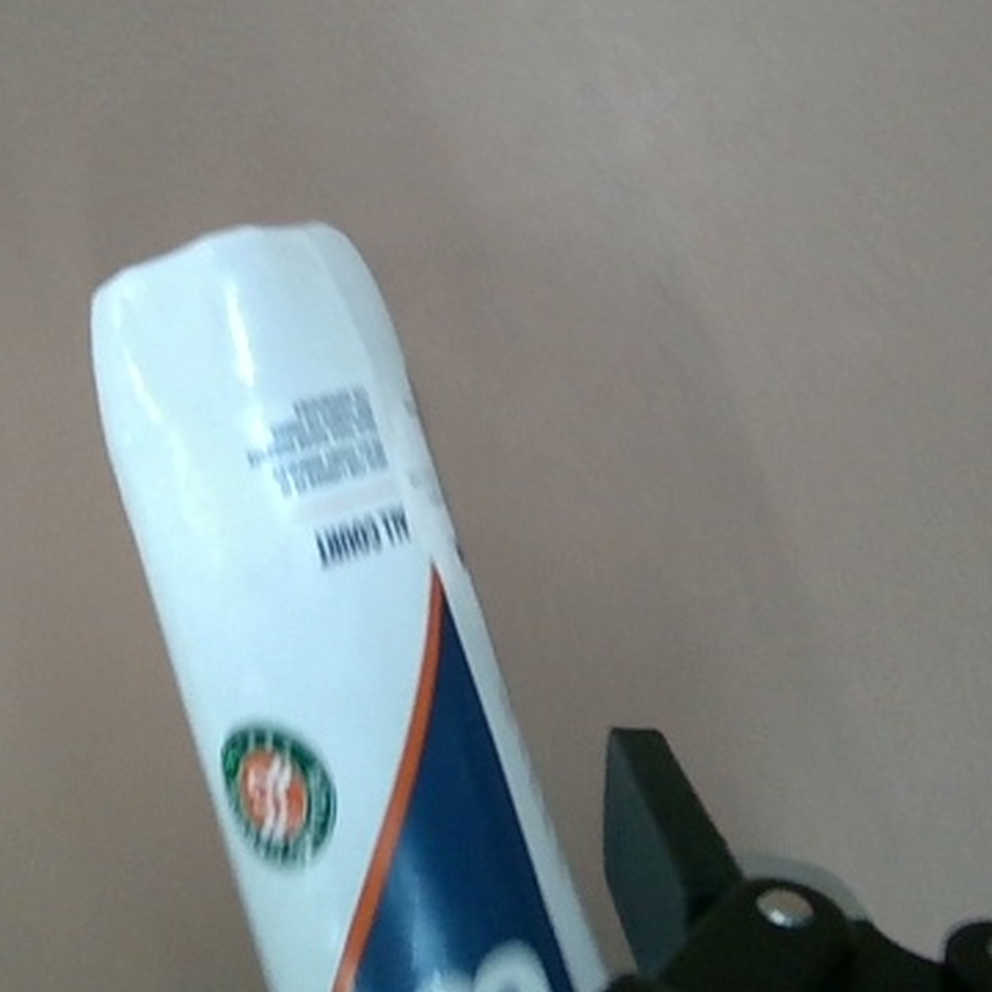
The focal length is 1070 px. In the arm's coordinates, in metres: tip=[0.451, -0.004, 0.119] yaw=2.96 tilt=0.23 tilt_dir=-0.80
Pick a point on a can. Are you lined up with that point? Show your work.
Can: at (409, 896)
Where the gripper would land: (362, 700)
Offset right in the image ~ 0.008 m
Offset up in the image ~ -0.040 m
Image right, in the arm's axes = (cos(yaw), sin(yaw)) = (cos(2.96), sin(2.96)) = (-0.984, 0.181)
Image up, in the arm's axes = (-sin(yaw), cos(yaw)) = (-0.181, -0.984)
Move = offset right * image right + offset up * image up = 0.008 * (-0.984, 0.181) + (-0.040) * (-0.181, -0.984) = (-0.001, 0.041) m
New position = tip + move = (0.451, -0.004) + (-0.001, 0.041) = (0.450, 0.037) m
Distance to move = sqrt((-0.001)**2 + 0.041**2) = 0.041 m
Lined up (within 0.02 m)? 0.041 >= 0.02, so no
